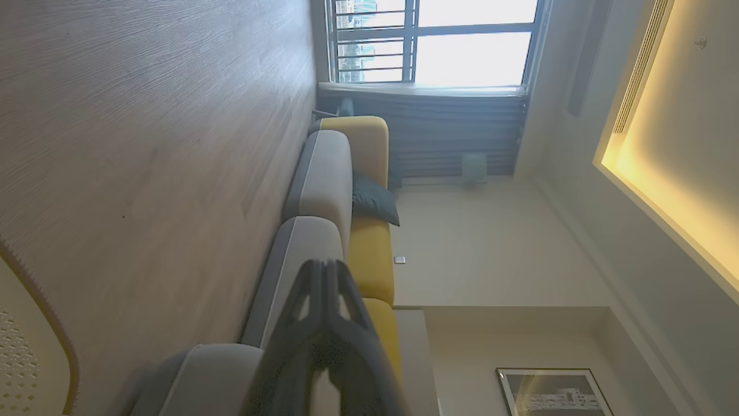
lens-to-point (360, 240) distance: 2.6 metres
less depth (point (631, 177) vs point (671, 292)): Point (671, 292)
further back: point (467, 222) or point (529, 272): Point (467, 222)
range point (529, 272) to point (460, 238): 0.6 metres
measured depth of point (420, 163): 4.1 metres
